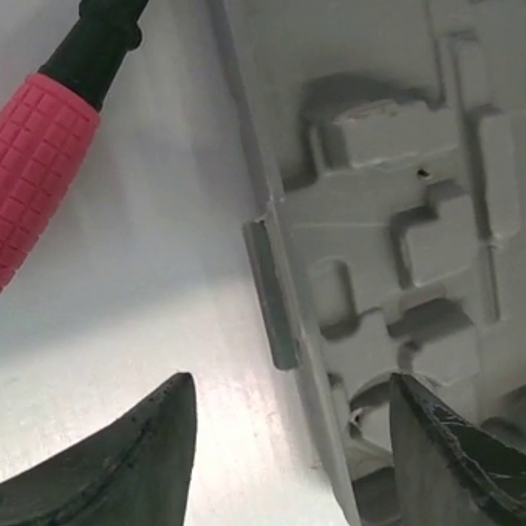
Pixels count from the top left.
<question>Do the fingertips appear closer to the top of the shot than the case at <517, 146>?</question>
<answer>no</answer>
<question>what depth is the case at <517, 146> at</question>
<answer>around 20.5 centimeters</answer>
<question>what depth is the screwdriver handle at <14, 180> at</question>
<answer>around 13.9 centimeters</answer>
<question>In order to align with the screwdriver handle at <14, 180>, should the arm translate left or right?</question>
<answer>left</answer>
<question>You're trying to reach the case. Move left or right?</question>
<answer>right</answer>
